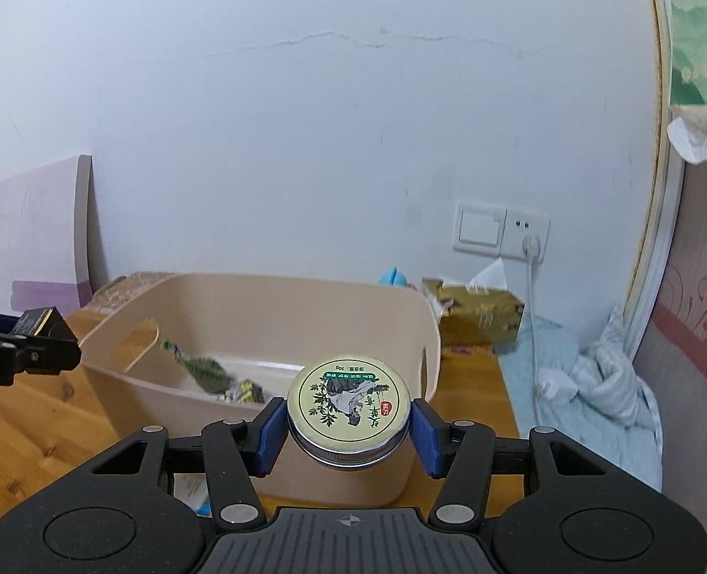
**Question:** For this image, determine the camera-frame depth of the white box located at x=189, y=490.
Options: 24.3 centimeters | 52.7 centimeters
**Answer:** 24.3 centimeters

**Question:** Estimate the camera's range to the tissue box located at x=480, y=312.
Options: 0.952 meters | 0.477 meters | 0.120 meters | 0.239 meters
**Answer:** 0.477 meters

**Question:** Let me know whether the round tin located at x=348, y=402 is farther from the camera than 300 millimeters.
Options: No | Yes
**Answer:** No

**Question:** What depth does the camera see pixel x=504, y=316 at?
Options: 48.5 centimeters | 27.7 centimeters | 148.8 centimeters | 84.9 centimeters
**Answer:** 48.5 centimeters

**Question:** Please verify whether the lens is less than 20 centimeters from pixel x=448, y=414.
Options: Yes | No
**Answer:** No

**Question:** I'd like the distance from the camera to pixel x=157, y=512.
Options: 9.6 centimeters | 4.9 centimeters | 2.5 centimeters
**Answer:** 4.9 centimeters

